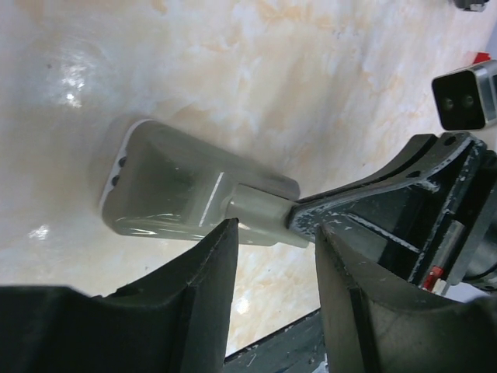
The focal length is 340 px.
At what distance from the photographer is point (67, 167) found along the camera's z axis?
0.427 feet

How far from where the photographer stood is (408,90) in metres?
0.383

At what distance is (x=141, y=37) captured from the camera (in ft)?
0.435

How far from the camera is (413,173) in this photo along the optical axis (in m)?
0.194

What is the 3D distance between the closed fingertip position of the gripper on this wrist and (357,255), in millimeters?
51

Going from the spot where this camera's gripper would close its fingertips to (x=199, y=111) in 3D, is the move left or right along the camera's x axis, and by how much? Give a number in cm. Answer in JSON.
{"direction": "left", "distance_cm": 3.5}

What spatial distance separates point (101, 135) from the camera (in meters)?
0.135

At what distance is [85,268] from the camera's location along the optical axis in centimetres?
15.1

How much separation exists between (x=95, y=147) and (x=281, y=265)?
20.2cm

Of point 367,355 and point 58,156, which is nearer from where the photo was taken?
point 367,355

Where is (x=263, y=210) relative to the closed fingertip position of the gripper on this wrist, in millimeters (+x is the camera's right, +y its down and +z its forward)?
(-3, -6, 34)

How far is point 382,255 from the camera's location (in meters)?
0.198

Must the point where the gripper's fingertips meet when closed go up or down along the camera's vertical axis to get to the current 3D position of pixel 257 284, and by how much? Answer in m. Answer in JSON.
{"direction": "down", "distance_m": 0.061}

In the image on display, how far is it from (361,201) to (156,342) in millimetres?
160

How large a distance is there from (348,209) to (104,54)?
0.467ft

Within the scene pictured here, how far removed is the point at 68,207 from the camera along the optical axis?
0.136 m

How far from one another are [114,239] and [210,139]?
0.220 ft

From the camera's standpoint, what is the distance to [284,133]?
226mm

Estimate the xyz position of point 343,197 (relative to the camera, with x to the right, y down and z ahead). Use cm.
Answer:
(5.5, 0.6, 19.0)

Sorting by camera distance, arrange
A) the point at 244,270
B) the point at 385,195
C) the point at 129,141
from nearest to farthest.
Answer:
1. the point at 129,141
2. the point at 385,195
3. the point at 244,270

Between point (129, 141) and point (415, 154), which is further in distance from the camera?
point (415, 154)

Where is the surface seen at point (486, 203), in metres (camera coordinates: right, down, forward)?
(0.136, 0.010, 0.180)

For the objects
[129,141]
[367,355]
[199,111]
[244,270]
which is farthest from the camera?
[244,270]

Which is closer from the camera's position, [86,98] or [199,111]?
[86,98]

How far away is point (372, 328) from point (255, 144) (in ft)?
0.527

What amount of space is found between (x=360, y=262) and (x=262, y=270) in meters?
0.183

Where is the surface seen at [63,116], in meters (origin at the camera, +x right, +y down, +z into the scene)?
(-0.065, -0.025, 0.123)
